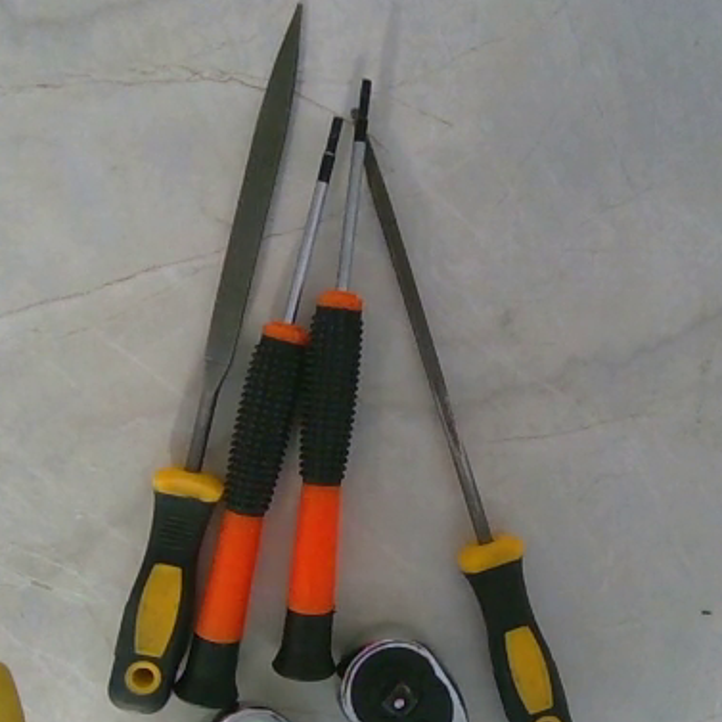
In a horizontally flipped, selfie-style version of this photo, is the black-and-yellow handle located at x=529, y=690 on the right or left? left
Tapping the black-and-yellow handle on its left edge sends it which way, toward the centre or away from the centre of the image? away from the centre
